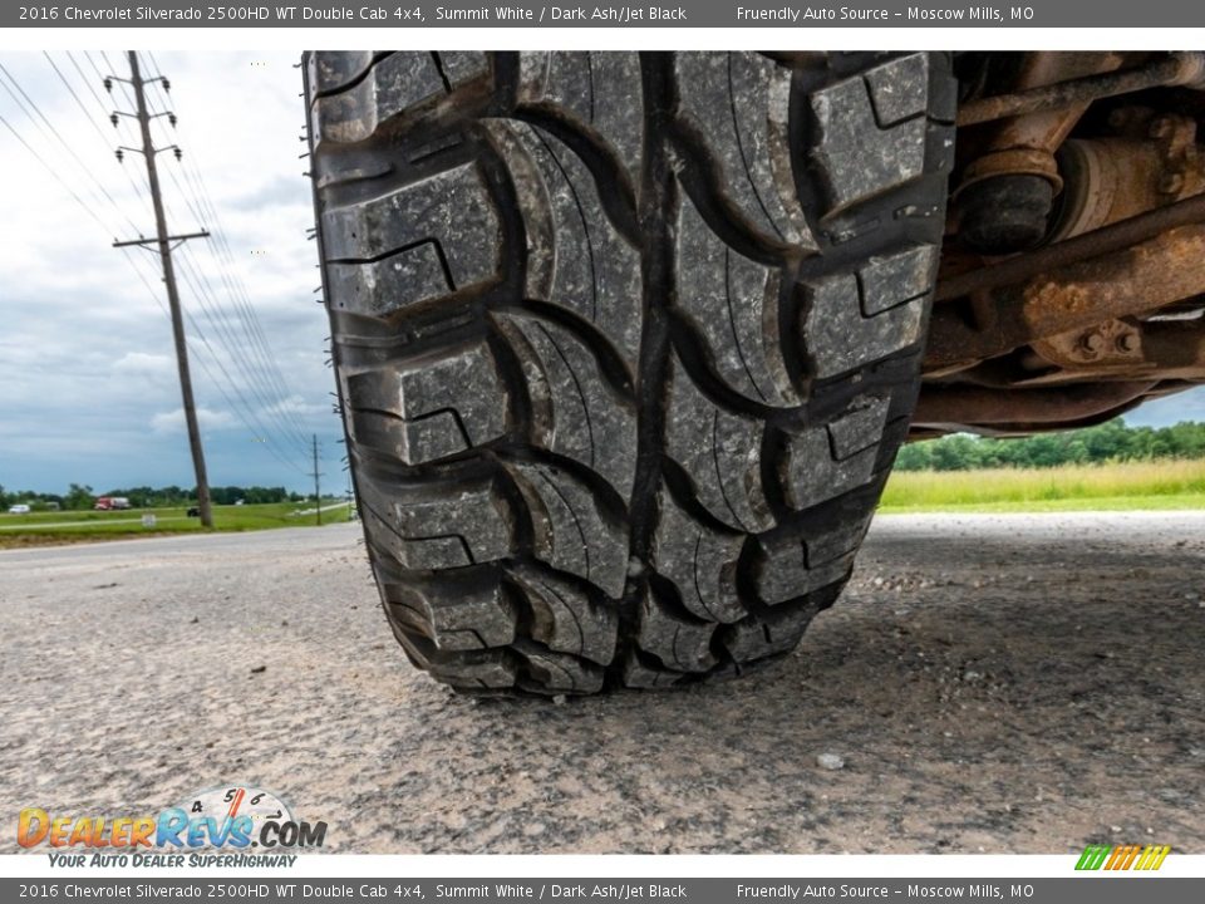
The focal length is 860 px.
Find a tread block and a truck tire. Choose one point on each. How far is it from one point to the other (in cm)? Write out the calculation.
Tread block: pixel (570, 236), depth ≈ 35.1 cm
Truck tire: pixel (621, 343), depth ≈ 36.6 cm
Gap in the image plane ≈ 4.7 cm
Depth gap = 36.6 − 35.1 = 1.5 cm
Straight-line distance = √(gap in the image plane² + depth gap²) = √(4.7² + 1.5²) = 4.9 cm
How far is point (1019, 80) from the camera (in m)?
0.430
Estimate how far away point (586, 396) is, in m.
0.373
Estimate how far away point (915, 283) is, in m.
0.383
